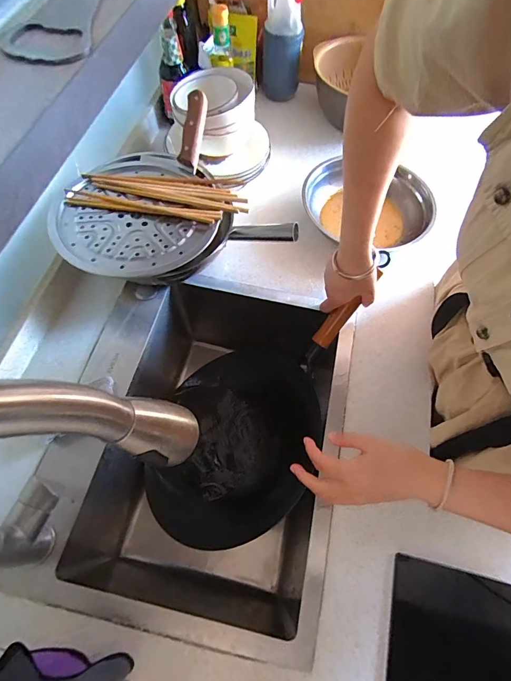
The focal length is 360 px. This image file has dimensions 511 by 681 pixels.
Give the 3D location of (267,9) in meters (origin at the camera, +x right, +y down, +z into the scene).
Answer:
(0.024, -0.679, 0.755)

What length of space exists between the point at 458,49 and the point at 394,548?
0.511 m

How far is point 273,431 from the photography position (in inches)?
26.89

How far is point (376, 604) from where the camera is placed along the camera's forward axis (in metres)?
0.429

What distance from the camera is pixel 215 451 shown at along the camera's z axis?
68.1 centimetres

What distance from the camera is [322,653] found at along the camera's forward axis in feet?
1.340

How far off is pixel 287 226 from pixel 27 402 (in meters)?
0.456

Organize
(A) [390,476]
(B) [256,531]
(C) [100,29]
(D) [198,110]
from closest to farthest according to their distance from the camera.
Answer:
1. (C) [100,29]
2. (A) [390,476]
3. (B) [256,531]
4. (D) [198,110]

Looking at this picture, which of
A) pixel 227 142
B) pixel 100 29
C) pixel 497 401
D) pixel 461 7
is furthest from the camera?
pixel 227 142

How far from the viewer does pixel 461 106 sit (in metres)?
0.284

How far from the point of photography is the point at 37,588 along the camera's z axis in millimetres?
438

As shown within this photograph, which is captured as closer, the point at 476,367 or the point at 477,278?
the point at 477,278

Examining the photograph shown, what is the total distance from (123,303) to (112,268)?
11.7 cm

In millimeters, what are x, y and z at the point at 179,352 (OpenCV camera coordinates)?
(-176, 29, 835)

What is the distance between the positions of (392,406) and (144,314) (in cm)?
42.9

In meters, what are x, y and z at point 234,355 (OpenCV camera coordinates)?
(-0.041, 0.031, 0.698)

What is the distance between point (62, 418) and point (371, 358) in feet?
1.587

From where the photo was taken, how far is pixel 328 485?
1.281ft

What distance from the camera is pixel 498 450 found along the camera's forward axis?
0.426m

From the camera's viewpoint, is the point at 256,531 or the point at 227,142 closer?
the point at 256,531

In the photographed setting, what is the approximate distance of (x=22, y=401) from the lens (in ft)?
0.550

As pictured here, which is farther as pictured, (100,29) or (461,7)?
(461,7)

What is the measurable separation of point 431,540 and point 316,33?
0.985m
